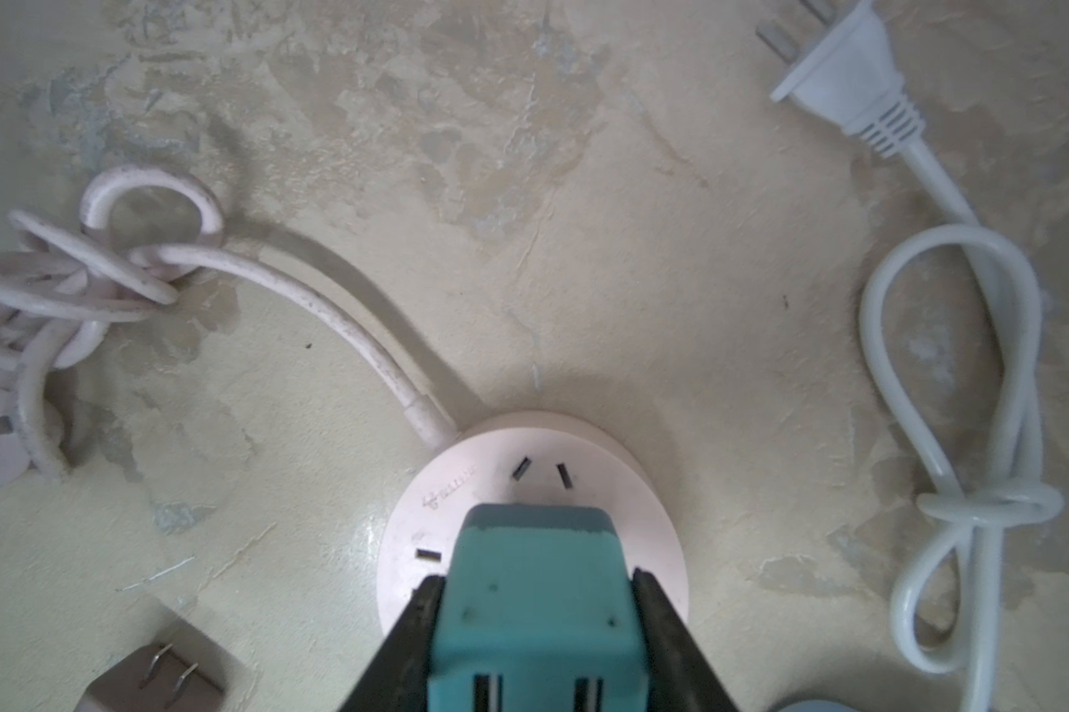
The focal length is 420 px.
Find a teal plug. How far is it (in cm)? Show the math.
Location: (540, 673)
Endpoints: (436, 624), (640, 624)
Size in the image = 640 - 436 = 204 px
Physical size: about 3.7 cm
Depth = focal length * physical size / size in the image = 420 * 3.7 / 204 = 7.6 cm
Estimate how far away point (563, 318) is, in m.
0.16
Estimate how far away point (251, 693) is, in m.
0.17
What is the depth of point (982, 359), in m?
0.14
